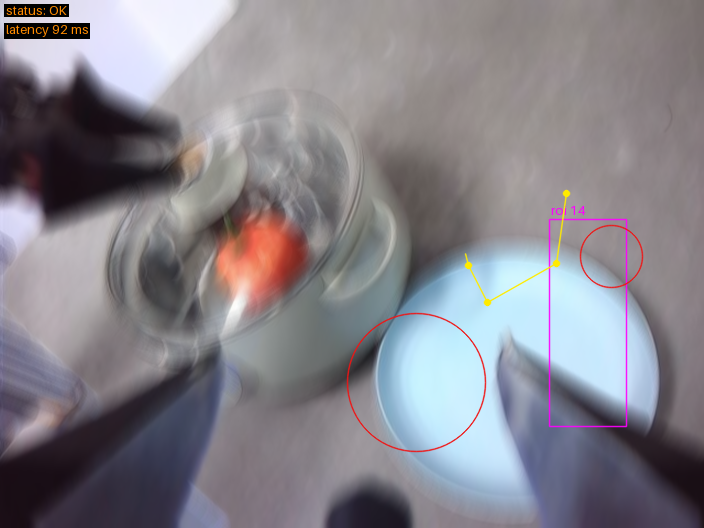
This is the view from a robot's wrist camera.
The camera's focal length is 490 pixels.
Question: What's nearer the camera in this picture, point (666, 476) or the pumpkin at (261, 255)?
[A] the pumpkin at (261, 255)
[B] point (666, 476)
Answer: B

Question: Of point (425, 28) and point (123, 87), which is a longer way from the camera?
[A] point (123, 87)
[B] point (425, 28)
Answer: A

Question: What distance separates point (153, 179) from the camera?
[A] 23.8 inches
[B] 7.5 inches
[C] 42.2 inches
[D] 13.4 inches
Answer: D

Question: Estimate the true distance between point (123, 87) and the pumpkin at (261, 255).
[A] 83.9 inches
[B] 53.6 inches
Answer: B

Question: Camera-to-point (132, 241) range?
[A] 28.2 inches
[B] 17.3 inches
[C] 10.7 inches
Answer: B

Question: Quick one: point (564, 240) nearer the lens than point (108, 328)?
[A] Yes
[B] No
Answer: A

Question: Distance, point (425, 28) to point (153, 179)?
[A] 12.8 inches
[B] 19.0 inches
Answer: B

